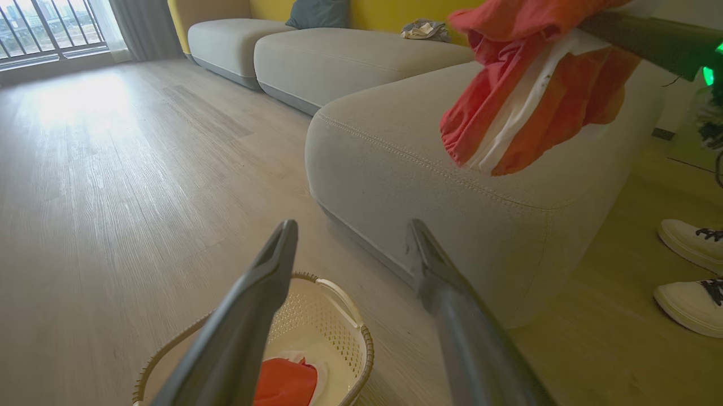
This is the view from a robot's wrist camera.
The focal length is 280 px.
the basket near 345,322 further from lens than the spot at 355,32 Nope.
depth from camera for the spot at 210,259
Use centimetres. 69.9 cm.
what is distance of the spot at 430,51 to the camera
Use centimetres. 97.0 cm.
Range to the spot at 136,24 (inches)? 97.6 in.
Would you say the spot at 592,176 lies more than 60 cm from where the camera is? Nope.
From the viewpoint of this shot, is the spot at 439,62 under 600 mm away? Nope.
